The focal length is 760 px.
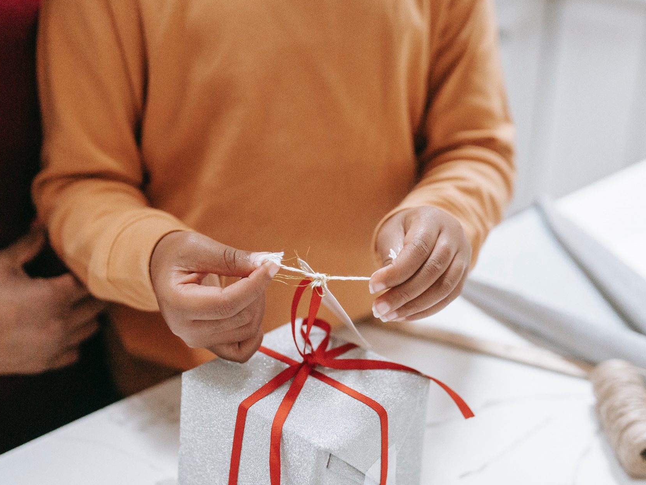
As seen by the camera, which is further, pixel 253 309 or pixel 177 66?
pixel 177 66

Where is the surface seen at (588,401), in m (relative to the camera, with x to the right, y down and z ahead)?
(0.28, 0.17, 0.78)

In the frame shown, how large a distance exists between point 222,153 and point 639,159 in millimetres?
1790

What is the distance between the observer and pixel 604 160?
2304 mm

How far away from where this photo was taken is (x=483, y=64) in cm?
90

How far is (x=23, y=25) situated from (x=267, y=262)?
450 millimetres

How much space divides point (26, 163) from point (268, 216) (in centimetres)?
28

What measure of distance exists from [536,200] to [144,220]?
659 mm

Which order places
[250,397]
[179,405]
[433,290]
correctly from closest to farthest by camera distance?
[250,397], [433,290], [179,405]

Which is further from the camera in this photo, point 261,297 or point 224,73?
point 224,73

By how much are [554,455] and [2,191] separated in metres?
0.64

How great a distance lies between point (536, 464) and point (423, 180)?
1.10ft

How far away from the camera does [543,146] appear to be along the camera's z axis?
8.10ft

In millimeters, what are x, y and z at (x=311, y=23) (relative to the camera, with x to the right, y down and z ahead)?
(-12, -225, 786)

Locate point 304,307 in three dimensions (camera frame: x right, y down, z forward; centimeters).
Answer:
(-2, 7, 83)

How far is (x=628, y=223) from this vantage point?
1.12 meters

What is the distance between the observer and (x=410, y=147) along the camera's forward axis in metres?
0.89

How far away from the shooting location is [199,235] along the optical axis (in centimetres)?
63

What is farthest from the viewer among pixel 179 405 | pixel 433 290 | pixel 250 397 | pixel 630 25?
pixel 630 25

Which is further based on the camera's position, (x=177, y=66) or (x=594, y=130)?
(x=594, y=130)

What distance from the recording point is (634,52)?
2.12 metres

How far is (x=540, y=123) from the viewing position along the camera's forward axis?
8.01 feet

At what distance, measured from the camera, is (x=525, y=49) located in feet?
7.51
